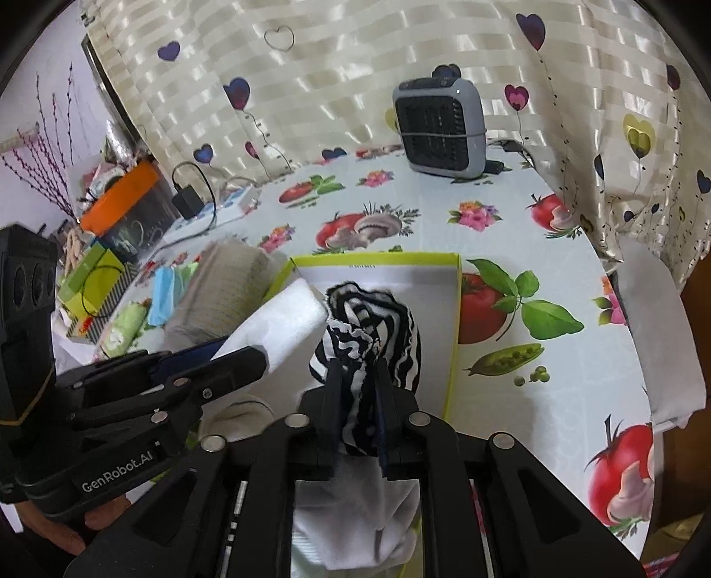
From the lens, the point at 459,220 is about 10.3 inches away.
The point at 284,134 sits 17.3 inches from the camera.
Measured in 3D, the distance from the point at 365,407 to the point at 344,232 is 9.3 inches.
